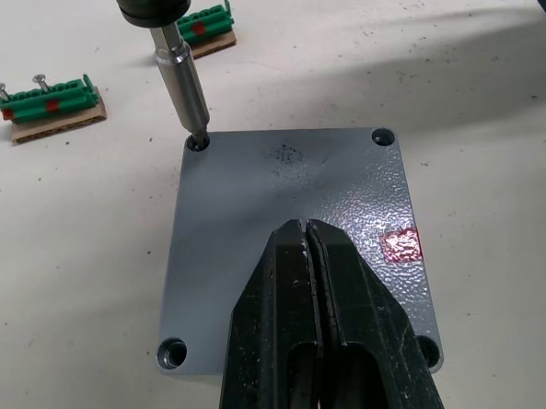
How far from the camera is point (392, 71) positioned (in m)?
0.213

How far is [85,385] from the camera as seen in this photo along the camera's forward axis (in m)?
0.137

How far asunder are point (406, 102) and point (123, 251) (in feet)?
0.547

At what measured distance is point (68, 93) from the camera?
0.631 ft

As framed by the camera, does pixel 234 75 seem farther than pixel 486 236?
Yes

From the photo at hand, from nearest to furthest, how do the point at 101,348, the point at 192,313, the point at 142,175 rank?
the point at 192,313
the point at 101,348
the point at 142,175

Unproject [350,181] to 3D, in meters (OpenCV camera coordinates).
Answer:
(0.024, -0.007, 0.112)

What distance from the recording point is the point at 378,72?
21.4 centimetres

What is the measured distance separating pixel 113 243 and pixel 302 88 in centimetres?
13.1

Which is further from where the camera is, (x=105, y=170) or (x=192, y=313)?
(x=105, y=170)

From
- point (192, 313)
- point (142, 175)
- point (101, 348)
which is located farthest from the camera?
point (142, 175)

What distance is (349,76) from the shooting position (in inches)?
8.36

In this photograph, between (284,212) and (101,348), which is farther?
(101,348)

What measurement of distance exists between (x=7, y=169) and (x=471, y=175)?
0.240 meters

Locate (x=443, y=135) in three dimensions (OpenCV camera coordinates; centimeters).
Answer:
(8.9, -3.6, 18.9)

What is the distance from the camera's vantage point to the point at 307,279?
0.238 feet

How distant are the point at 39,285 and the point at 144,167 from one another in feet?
0.237

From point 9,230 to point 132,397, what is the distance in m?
0.102

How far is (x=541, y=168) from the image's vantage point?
0.177 metres

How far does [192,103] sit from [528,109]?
0.618ft

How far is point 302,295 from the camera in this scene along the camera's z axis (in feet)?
0.222

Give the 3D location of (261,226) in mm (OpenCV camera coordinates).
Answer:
(-3, 6, 106)

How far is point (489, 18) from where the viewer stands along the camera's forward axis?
23.2 centimetres
